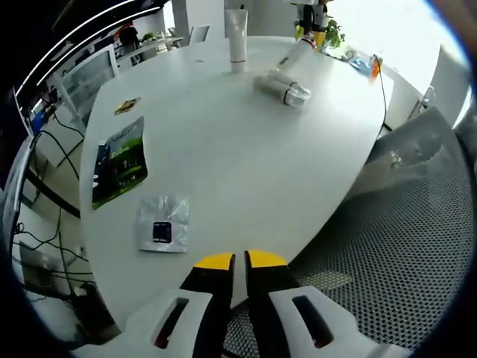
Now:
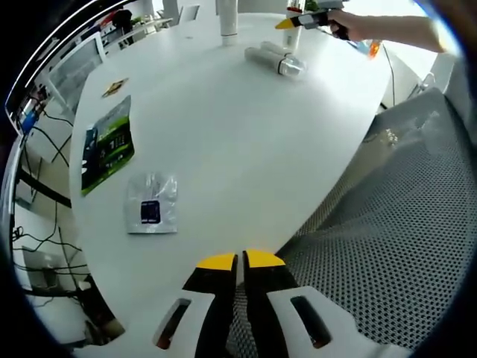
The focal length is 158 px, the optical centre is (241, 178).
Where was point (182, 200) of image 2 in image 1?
[193, 222]
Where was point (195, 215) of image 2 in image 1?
[205, 237]
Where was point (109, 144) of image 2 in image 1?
[122, 163]
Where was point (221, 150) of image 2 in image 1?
[231, 178]
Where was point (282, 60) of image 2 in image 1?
[288, 90]
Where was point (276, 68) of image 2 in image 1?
[282, 98]
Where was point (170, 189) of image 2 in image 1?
[182, 212]
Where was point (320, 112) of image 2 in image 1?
[323, 141]
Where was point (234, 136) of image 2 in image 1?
[243, 166]
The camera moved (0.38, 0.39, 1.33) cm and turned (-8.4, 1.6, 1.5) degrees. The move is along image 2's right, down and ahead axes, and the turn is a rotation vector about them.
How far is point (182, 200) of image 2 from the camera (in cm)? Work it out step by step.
In image 1: (193, 222)
Lens distortion: small
With the camera's turn undone = (193, 222) rotated by (8.4, -1.6, -1.5) degrees = (190, 199)
Shift in x = 190 − 182 = 8 px, too small to triangulate
Depth ≈ 14.0 cm
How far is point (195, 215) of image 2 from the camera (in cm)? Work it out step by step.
In image 1: (205, 237)
Lens distortion: small
With the camera's turn undone = (205, 237) rotated by (8.4, -1.6, -1.5) degrees = (203, 213)
Shift in x = 203 − 195 = 8 px, too small to triangulate
Depth ≈ 13.5 cm
